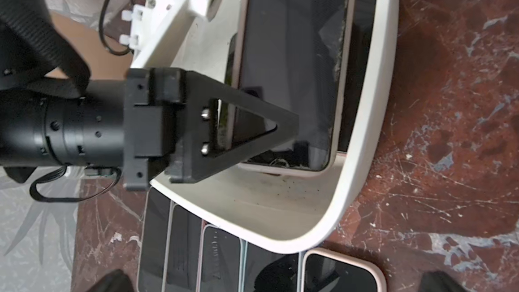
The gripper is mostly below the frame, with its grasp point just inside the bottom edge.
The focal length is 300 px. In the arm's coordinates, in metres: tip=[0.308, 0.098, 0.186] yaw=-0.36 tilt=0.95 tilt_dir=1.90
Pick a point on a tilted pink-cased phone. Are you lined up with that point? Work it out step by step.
Tilted pink-cased phone: at (291, 47)
Spot straight below the gripper: (436, 225)
Error right in the image ≈ -0.080 m
Error up in the image ≈ 0.130 m
Image right, in the arm's axes = (cos(yaw), sin(yaw)) = (cos(-0.36), sin(-0.36)) = (0.936, -0.352)
Image up, in the arm's axes = (-sin(yaw), cos(yaw)) = (0.352, 0.936)
Move = error right × image right + error up × image up = -0.080 × (0.936, -0.352) + 0.130 × (0.352, 0.936) = (-0.029, 0.150) m
New position = tip + move = (0.308, 0.098) + (-0.029, 0.150) = (0.279, 0.248) m
Distance to move = √((-0.029)² + 0.150²) = 0.153 m
Lined up (within 0.02 m)? 0.153 ≥ 0.02, so no
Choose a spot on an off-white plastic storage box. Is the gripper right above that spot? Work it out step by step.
Off-white plastic storage box: at (386, 26)
Spot straight below the gripper: (436, 225)
Error right in the image ≈ 0.003 m
Error up in the image ≈ 0.118 m
Image right, in the arm's axes = (cos(yaw), sin(yaw)) = (cos(-0.36), sin(-0.36)) = (0.936, -0.352)
Image up, in the arm's axes = (-sin(yaw), cos(yaw)) = (0.352, 0.936)
Move = error right × image right + error up × image up = 0.003 × (0.936, -0.352) + 0.118 × (0.352, 0.936) = (0.044, 0.109) m
New position = tip + move = (0.308, 0.098) + (0.044, 0.109) = (0.352, 0.207) m
Distance to move = √(0.044² + 0.109²) = 0.118 m
Lined up (within 0.02 m)? 0.118 ≥ 0.02, so no
